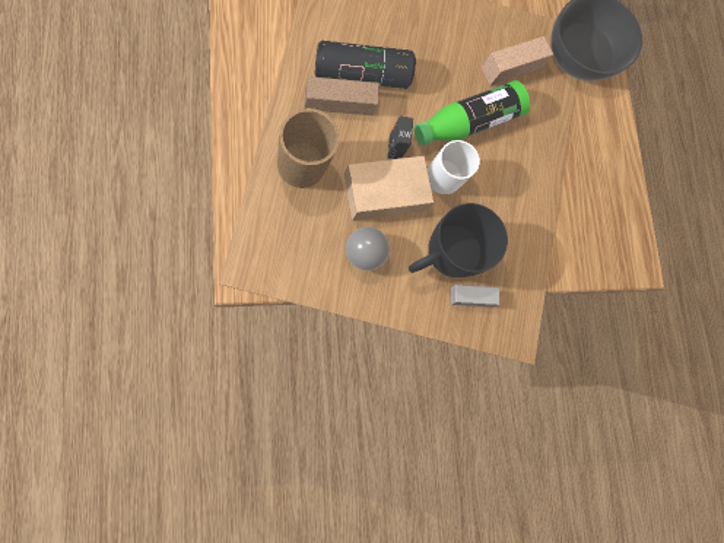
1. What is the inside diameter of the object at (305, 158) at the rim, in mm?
66
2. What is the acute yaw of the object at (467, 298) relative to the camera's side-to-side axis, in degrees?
2
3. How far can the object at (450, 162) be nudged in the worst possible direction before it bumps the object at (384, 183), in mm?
9
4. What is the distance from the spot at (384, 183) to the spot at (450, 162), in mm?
119
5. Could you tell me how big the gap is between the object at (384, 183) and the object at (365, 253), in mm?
18
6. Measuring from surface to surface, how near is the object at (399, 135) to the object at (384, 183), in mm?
10
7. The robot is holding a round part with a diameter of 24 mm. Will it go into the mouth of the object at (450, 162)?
Yes
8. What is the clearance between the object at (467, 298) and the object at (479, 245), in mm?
10
